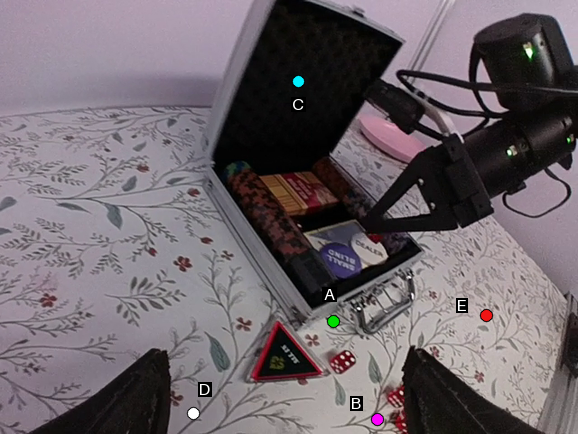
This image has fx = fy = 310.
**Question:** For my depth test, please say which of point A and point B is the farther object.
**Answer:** point A

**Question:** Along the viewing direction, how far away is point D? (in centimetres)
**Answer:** 18

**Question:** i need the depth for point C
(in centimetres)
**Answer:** 33

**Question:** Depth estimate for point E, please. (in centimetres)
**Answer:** 36

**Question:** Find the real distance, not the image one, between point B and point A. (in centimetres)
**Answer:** 10

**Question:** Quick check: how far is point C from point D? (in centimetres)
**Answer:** 33

